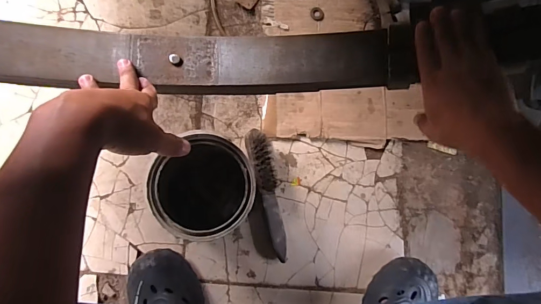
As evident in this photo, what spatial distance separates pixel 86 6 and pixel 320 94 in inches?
18.81

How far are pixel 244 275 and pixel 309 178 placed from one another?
0.694 ft

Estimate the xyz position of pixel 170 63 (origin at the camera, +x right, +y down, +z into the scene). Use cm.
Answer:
(-11.9, -10.6, 43.7)

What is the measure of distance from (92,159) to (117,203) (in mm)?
414

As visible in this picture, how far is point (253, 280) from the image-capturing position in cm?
64.4

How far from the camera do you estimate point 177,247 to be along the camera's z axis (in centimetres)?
64.7

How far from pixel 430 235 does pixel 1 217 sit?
0.67 metres

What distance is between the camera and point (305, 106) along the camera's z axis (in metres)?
0.70

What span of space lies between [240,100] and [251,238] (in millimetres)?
260

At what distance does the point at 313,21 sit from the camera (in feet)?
2.36

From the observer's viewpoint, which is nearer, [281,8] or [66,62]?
[66,62]

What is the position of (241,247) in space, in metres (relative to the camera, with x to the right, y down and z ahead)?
(-0.052, 0.171, 0.653)

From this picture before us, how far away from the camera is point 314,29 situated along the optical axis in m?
0.72

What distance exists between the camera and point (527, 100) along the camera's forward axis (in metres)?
0.58

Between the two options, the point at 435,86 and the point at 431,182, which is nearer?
the point at 435,86

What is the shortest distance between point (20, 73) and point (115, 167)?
0.966 ft

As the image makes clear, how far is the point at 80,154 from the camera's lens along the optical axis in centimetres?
25.9

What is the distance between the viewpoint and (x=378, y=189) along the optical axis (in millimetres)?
703

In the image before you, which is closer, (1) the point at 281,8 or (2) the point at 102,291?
(2) the point at 102,291

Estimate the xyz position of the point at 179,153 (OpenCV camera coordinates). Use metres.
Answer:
(-0.093, 0.002, 0.373)

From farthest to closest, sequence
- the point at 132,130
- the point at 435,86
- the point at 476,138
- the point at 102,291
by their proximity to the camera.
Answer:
the point at 102,291 → the point at 435,86 → the point at 476,138 → the point at 132,130

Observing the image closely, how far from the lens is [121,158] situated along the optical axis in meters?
0.67

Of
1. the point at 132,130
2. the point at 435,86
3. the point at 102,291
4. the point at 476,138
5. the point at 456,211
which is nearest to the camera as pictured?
the point at 132,130
